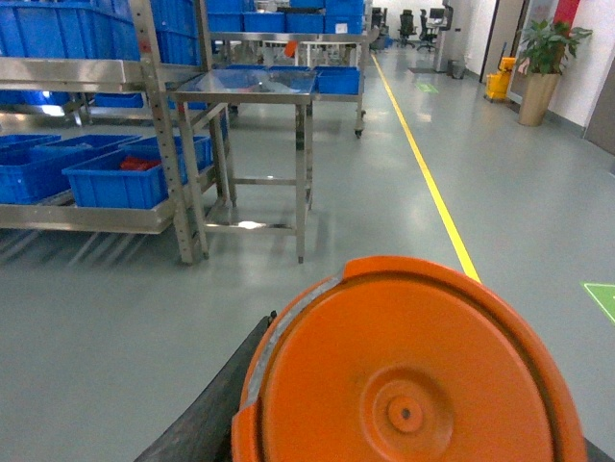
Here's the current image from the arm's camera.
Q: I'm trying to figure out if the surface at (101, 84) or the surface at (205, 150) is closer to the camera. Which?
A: surface at (101, 84)
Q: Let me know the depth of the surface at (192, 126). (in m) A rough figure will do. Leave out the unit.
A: 1.6
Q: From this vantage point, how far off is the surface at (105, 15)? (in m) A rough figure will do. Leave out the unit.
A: 1.3
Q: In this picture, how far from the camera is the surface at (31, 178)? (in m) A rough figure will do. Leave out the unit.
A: 1.6
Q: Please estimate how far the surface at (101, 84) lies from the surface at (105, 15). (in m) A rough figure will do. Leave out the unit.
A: 0.2
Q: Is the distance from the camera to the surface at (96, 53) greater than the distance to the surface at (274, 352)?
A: yes
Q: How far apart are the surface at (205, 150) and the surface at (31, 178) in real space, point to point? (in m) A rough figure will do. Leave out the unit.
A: 0.9
